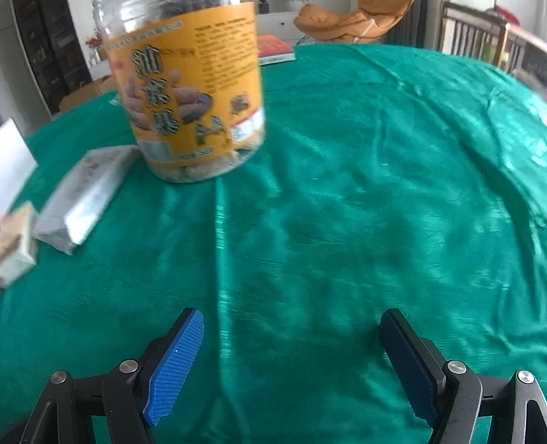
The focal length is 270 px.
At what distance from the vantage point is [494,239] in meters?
0.13

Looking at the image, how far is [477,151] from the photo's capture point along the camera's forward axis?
7.32 inches

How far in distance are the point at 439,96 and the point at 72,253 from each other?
0.43 meters

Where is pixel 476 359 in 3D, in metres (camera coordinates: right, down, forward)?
(0.099, 0.066, 0.090)

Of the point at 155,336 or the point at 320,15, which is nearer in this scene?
the point at 155,336

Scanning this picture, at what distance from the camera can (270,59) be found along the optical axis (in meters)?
0.37

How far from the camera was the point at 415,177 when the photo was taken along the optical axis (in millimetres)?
175

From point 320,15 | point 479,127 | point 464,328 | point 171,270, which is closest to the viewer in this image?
point 464,328

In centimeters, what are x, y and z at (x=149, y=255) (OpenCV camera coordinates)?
(-7.9, 2.0, 15.8)

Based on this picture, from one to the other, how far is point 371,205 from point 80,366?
206mm

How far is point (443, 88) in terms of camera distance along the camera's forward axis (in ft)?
0.96

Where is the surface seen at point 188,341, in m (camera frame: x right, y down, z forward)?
(-0.035, 0.047, 0.096)

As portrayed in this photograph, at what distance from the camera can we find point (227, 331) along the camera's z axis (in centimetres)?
12.1

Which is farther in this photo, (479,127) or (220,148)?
(479,127)

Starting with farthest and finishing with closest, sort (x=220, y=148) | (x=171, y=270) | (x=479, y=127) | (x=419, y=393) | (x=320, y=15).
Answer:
(x=320, y=15)
(x=479, y=127)
(x=220, y=148)
(x=171, y=270)
(x=419, y=393)

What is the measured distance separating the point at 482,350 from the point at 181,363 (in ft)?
0.46

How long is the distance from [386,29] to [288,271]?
7.129 ft

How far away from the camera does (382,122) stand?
0.750 ft

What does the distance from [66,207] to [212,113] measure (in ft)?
0.48

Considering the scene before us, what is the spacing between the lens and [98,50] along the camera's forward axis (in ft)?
6.67

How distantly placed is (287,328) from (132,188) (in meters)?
0.17

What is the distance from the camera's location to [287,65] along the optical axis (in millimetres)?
364

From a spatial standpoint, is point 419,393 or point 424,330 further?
point 424,330
